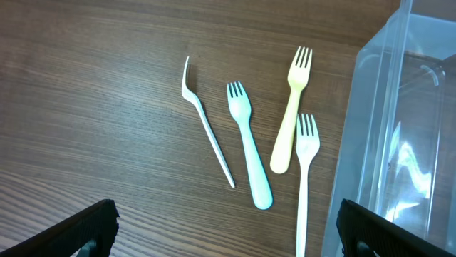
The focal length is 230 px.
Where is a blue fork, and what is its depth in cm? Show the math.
Position in the image: (238, 98)
Edges: (233, 82), (266, 208)
Size in the image = √((266 − 233)² + (208 − 82)²) = 130 px
Physical size ≈ 15.6 cm
Depth = focal length × physical size / size in the image = 230 × 15.6 / 130 = 27.6 cm
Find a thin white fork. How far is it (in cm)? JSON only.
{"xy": [308, 138], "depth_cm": 26.8}
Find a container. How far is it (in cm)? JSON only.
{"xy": [396, 170], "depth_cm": 27.3}
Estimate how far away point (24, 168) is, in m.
0.279
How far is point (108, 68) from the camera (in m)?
0.300
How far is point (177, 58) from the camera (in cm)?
30.1
